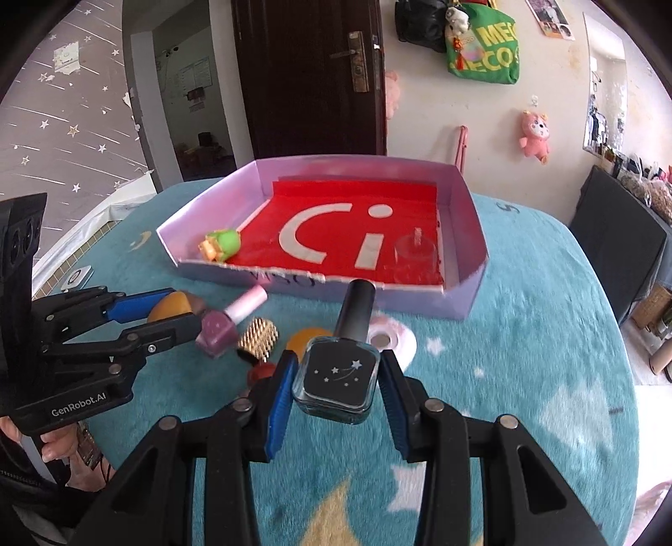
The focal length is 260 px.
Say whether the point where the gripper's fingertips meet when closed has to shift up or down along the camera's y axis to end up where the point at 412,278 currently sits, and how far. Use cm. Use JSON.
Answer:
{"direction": "up", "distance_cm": 4.8}

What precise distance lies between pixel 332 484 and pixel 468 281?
15.6cm

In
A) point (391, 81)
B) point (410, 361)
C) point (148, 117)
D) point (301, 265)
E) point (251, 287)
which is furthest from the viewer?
point (148, 117)

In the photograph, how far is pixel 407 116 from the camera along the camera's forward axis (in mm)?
972

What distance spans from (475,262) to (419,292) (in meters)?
0.055

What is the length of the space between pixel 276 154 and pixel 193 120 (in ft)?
11.581

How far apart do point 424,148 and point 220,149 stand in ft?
11.409

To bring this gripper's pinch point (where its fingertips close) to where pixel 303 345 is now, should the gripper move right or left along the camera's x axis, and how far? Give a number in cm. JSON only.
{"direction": "left", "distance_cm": 2.5}

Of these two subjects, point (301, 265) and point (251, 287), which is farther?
point (301, 265)

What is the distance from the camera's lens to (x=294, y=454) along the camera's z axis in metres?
0.135

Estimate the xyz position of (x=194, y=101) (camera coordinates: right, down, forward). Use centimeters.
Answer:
(-230.3, -307.8, 282.8)

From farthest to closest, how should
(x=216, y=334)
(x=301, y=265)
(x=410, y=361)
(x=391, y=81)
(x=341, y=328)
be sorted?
(x=391, y=81) → (x=301, y=265) → (x=216, y=334) → (x=410, y=361) → (x=341, y=328)

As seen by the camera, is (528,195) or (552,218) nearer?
(552,218)

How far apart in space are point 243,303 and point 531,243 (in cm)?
35.2

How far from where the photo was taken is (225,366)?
0.183 meters

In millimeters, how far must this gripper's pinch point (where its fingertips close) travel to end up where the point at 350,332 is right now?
23

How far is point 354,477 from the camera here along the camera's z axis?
12.2 centimetres

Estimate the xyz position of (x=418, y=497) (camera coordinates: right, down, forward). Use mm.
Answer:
(47, 119, 108)

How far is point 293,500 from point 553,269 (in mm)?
344

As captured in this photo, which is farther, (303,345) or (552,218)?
(552,218)

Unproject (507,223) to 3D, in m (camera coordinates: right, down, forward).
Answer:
(0.246, -0.099, 0.304)

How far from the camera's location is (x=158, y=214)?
44.3cm

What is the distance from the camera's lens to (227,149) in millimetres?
3319

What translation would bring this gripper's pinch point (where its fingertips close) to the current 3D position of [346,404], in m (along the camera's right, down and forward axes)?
(0.002, 0.005, -0.040)

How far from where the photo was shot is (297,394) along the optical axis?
94 millimetres

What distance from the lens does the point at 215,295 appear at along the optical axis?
0.243 metres

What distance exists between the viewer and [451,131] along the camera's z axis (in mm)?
945
